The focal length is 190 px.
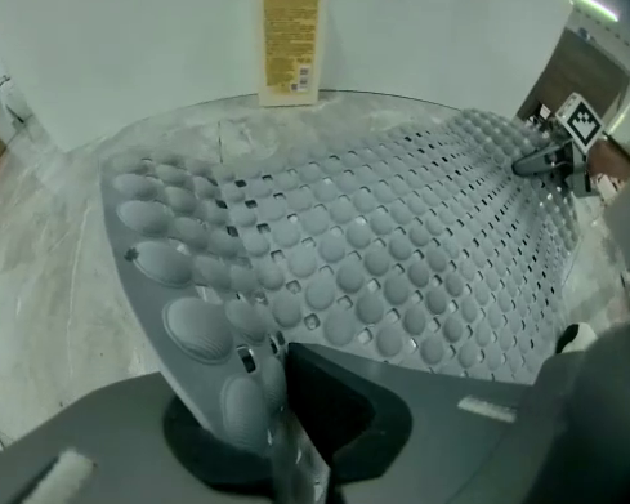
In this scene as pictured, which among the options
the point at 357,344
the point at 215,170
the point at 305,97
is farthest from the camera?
the point at 305,97

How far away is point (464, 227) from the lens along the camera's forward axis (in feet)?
0.636

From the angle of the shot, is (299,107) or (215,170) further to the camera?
(299,107)

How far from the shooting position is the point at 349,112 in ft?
0.933

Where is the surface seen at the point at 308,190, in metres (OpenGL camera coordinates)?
(-0.005, 0.059, -0.181)

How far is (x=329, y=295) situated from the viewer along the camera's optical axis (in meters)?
0.137

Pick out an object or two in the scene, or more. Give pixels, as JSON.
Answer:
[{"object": "white bathtub wall", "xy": [132, 38]}, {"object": "pale bottle", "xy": [291, 35]}]

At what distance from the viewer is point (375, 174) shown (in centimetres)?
20.8

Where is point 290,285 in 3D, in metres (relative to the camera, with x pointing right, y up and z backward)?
(-0.017, -0.024, -0.136)

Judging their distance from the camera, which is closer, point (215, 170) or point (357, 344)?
point (357, 344)

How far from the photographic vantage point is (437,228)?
0.607 ft

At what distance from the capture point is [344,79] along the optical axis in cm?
30.5

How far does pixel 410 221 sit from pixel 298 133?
0.176 metres

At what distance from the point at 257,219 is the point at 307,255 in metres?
0.053

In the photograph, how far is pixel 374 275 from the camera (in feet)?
0.494

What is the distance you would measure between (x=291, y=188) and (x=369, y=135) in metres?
0.160

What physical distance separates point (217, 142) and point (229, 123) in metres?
0.053

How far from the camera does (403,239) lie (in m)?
0.171
